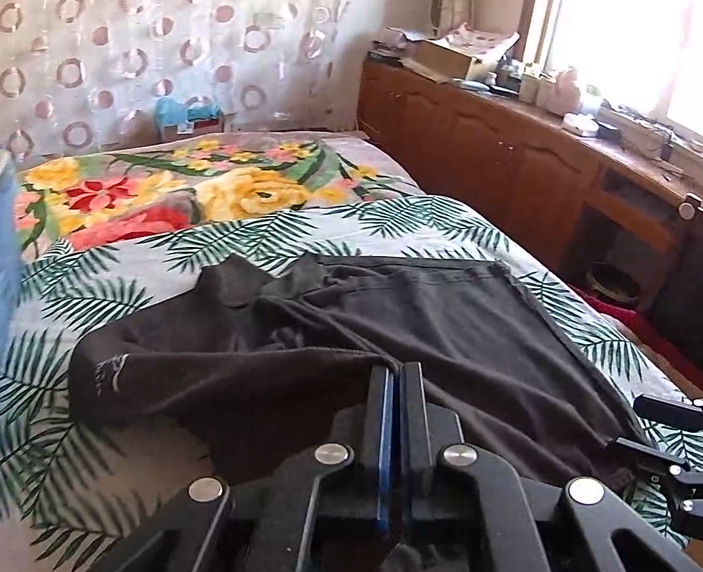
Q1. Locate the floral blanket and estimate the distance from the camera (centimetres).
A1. (157,197), 95.6 centimeters

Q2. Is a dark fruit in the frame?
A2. no

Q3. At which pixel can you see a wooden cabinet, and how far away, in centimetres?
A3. (505,150), 144.1 centimeters

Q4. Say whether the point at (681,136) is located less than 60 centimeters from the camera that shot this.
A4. no

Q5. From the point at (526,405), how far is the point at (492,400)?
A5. ~2.5 centimeters

